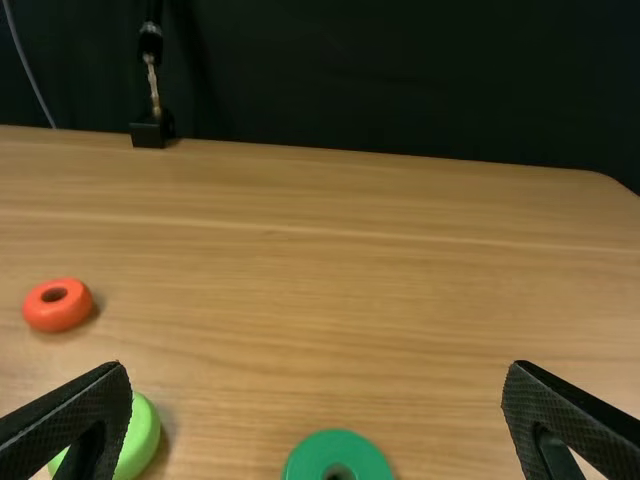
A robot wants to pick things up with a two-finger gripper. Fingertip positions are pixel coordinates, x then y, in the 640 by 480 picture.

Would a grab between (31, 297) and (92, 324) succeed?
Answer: Yes

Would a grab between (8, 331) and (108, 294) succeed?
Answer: Yes

